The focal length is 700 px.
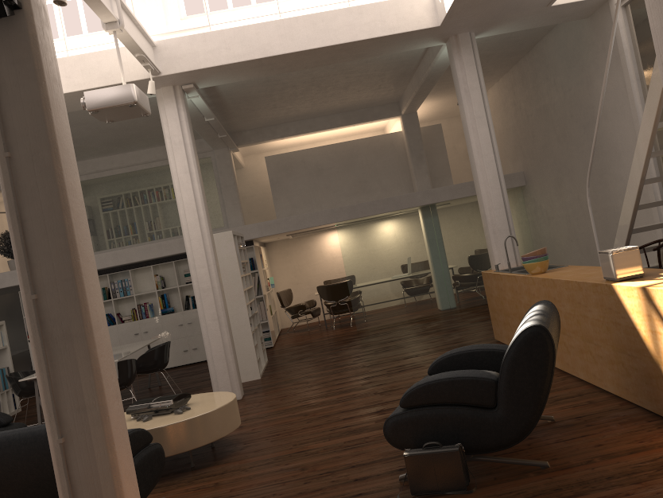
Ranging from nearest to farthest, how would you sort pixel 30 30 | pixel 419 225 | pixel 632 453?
pixel 30 30 → pixel 632 453 → pixel 419 225

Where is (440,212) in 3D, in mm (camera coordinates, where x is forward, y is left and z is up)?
(17051, -2661, 901)

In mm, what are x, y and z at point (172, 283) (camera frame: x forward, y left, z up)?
(17248, 3833, -832)

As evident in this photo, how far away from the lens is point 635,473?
4.99 metres

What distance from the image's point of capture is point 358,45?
10.7 m

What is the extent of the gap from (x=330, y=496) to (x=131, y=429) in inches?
71.0

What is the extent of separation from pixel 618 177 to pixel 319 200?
321 inches

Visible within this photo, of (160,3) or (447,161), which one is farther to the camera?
(447,161)

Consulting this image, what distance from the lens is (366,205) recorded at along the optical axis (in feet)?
54.5

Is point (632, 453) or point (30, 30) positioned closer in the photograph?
point (30, 30)

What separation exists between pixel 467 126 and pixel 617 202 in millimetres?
3079

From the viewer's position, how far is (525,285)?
9254 mm

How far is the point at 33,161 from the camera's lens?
15.5ft

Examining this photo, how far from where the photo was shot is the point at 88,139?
49.7ft

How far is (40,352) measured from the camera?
470cm

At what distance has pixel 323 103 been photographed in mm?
16051

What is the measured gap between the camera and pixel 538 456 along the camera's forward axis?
5762 mm

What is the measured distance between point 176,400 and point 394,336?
7.27m

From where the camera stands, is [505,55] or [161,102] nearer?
[161,102]

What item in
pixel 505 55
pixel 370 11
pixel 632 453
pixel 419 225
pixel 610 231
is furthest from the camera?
pixel 419 225

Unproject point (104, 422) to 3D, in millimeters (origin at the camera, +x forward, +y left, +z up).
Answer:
(4723, 1489, -1140)

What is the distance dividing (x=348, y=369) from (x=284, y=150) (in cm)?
1097

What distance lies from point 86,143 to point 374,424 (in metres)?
10.5
